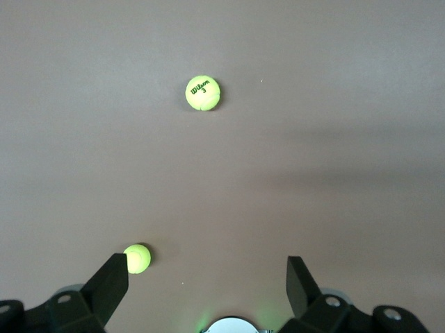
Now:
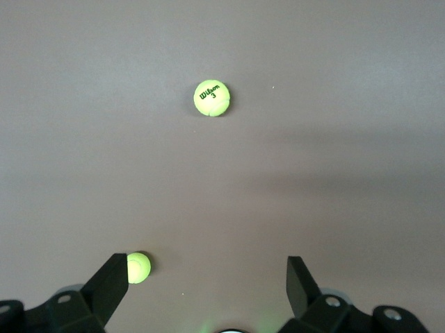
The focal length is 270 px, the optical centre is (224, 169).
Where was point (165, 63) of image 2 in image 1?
[157, 61]
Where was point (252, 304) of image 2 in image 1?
[250, 291]
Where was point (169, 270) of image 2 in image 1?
[168, 261]
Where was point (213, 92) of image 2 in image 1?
[204, 87]
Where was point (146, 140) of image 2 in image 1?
[142, 136]
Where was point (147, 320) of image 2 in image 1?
[149, 310]
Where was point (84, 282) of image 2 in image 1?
on the gripper
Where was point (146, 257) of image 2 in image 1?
[146, 248]
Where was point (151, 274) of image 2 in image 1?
[151, 264]
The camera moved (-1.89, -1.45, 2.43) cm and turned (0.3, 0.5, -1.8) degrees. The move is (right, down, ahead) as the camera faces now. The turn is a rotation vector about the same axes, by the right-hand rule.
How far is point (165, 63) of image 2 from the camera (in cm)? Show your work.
Same point in image 1: (157, 61)
Lens distortion: small
With the camera's turn undone = (157, 61) rotated by (-0.3, -0.5, 1.8) degrees = (158, 60)
Parallax in x = 158 - 165 = -7 px, too small to triangulate
Depth ~ 54.0 cm
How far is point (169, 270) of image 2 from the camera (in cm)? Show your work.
Same point in image 1: (168, 261)
Lens distortion: small
With the camera's turn undone = (168, 261) rotated by (-0.3, -0.5, 1.8) degrees = (163, 261)
Parallax in y = 261 - 270 = -9 px, too small to triangulate
Depth ~ 65.0 cm
